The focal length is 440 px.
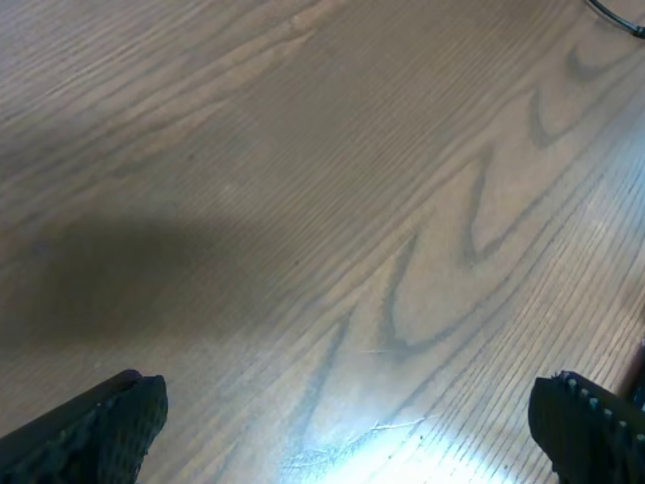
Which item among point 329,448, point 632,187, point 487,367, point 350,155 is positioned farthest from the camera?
point 632,187

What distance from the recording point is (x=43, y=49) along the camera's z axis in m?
0.343

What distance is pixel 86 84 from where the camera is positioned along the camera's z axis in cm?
33.9

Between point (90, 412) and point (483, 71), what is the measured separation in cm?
41.4

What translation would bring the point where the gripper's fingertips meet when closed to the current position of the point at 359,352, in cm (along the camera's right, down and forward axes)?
(2.1, 4.4, 21.2)

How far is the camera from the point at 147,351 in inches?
11.39

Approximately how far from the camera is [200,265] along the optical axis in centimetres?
31.0

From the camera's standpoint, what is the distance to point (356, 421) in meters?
0.293

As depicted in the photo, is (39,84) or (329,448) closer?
(329,448)

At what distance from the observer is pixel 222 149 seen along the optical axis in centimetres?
33.8

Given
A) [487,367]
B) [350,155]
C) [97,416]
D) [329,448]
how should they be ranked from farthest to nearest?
[350,155]
[487,367]
[329,448]
[97,416]

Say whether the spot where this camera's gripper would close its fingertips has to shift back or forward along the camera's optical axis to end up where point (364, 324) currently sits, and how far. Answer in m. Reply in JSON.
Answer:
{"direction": "forward", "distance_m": 0.218}

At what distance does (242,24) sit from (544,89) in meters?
0.284

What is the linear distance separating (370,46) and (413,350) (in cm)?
26.5

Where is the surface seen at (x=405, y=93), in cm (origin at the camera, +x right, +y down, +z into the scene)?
(7.3, -13.0, 37.7)

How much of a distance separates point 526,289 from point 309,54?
26.6 cm

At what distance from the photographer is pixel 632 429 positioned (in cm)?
6.9

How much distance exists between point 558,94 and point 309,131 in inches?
9.69

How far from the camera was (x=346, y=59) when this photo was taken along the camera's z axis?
1.243 feet

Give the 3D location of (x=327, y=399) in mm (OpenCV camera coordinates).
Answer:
(4, 107, 295)

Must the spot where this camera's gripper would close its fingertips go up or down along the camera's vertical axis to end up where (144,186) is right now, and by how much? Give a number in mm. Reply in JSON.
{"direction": "up", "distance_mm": 74}

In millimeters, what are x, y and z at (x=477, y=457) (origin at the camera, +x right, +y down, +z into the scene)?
(108, 151, 296)

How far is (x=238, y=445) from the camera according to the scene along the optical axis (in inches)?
11.01

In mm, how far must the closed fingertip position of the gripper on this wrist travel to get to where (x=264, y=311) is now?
217

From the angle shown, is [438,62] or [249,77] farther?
[438,62]

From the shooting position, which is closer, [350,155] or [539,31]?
[350,155]

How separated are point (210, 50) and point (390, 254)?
22.2 centimetres
